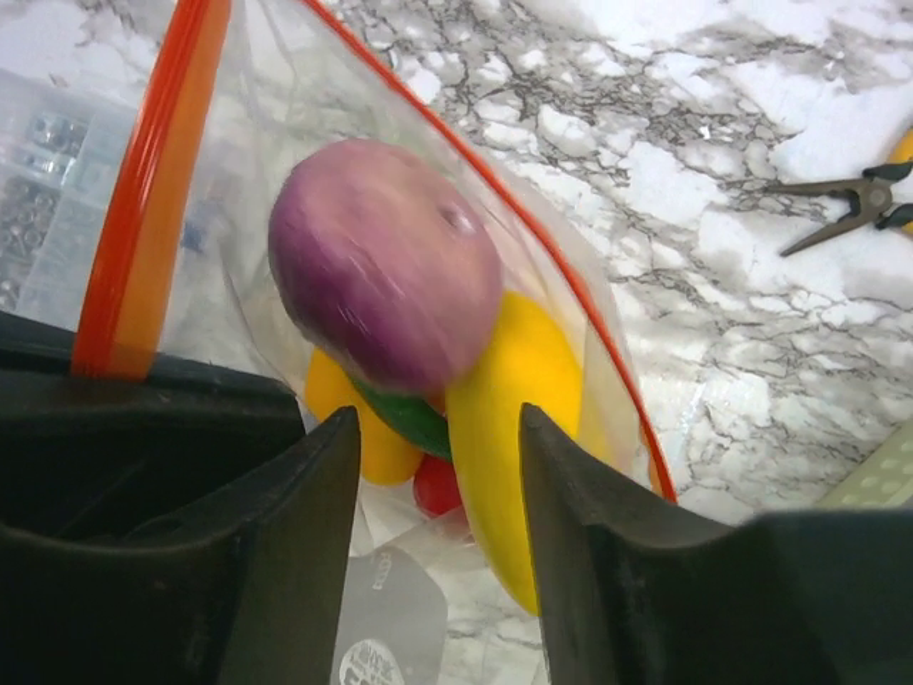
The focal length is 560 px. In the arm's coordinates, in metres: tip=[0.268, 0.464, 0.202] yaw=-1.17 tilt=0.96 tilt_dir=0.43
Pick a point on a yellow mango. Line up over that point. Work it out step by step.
Yellow mango: pixel (528, 364)
Spot straight below the gripper: (445, 415)
Gap right in the image ≈ 0.027 m
Gap up in the image ≈ 0.016 m
Image right, in the arm's axes = (cos(yaw), sin(yaw)) = (cos(-1.17), sin(-1.17)) = (0.390, -0.921)
Image up, in the arm's axes = (-sin(yaw), cos(yaw)) = (0.921, 0.390)
Move = gap right × image right + gap up × image up = 0.027 × (0.390, -0.921) + 0.016 × (0.921, 0.390) = (0.025, -0.019) m
Target = tip + move = (0.268, 0.464) + (0.025, -0.019) = (0.293, 0.445) m
Distance to move = √(0.025² + (-0.019)²) = 0.031 m
Lined up before the move (within 0.02 m)? 0.031 ≥ 0.02, so no
